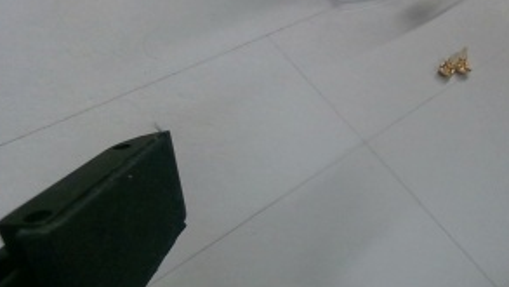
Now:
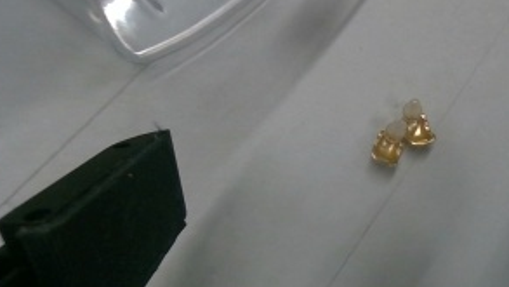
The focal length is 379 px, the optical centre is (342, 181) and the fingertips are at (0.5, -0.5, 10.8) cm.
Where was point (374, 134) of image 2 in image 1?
[442, 61]
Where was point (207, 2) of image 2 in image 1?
out of view
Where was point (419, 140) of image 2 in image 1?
[463, 69]
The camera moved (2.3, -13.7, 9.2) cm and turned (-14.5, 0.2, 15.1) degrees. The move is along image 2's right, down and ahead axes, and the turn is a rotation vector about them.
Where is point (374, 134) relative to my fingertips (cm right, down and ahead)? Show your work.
Match in image 1: (442, 61)
Lens distortion: small
Without the rotation = (442, 61) rotated by (14.5, -0.2, -15.1) degrees = (401, -81)
Parallax in y = -81 - 134 = -215 px
Pixels from centre = -81 - 181 = -262 px
Depth = (focal length * move down - pixels from centre * move ahead) / parallax = (379 * (-13.7) - (-262) * 9.2) / (-215) = (-5192.3 - (-2410.4)) / (-215) = -2781.9 / (-215) = 12.9 cm
Right of the camera = (x - centre x) * depth / focal length = (374 - 342) * 12.9 / 379 = 1.1 cm
Down from the camera = (y - centre y) * depth / focal length = (134 - 181) * 12.9 / 379 = -1.6 cm
Offset = (right, down, depth) - fingertips = (1.1, -1.6, 12.9) - (0.5, -0.5, 10.8) = (0.6, -1.1, 2.1) cm
Is that point where the fingertips would close? no
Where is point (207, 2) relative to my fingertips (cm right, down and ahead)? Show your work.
Match in image 1: out of view, so can't triangulate
Depth: about 13.5 cm
Right of the camera = (x - centre x) * depth / focal length = (207 - 342) * 13.5 / 379 = -4.8 cm
Down from the camera = (y - centre y) * depth / focal length = (2 - 181) * 13.5 / 379 = -6.4 cm
Offset = (right, down, depth) - fingertips = (-4.8, -6.4, 13.5) - (0.5, -0.5, 10.8) = (-5.3, -5.9, 2.7) cm
Is that point where the fingertips would close? no
